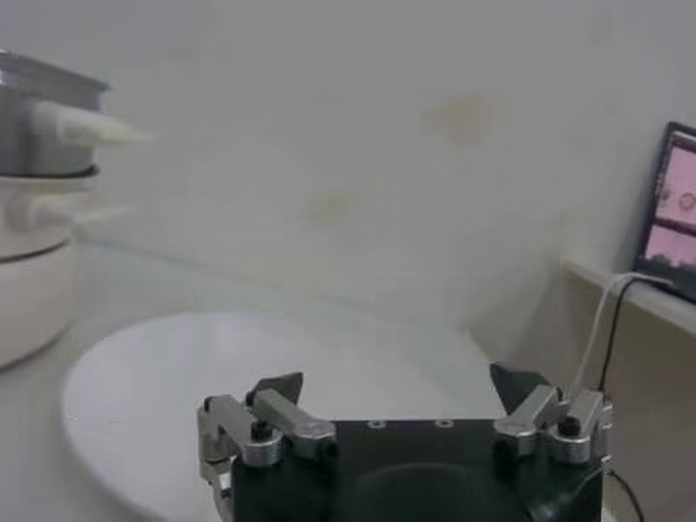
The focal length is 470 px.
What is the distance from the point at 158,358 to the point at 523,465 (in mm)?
348

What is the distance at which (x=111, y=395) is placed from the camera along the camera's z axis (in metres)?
0.337

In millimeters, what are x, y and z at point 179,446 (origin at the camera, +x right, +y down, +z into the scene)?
(-113, 124, 317)

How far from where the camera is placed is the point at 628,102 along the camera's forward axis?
2.388 ft

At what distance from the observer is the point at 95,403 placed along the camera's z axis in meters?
0.316

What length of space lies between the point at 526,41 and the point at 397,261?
0.387 meters

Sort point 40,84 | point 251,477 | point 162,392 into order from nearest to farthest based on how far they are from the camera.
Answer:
point 251,477 < point 40,84 < point 162,392

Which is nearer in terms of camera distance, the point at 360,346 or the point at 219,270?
the point at 360,346

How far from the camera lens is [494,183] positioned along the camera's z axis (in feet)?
2.404

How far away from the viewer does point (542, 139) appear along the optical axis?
726 mm

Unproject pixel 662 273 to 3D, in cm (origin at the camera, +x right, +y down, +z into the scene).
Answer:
(52.6, 2.0, 74.3)

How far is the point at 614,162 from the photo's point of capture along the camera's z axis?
2.445ft

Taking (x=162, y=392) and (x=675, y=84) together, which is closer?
(x=162, y=392)

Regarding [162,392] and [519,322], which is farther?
[519,322]

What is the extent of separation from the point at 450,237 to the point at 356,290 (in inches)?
6.77

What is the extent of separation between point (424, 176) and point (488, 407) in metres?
0.364

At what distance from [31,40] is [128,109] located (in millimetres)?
143

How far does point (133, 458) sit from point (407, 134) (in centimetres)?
56.6

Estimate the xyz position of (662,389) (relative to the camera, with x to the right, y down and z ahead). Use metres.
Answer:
(0.578, 0.235, 0.811)

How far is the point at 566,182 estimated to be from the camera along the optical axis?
0.744 metres

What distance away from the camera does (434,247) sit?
745mm

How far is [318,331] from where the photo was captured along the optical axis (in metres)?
0.536

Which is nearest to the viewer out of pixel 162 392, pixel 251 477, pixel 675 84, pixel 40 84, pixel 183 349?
pixel 251 477
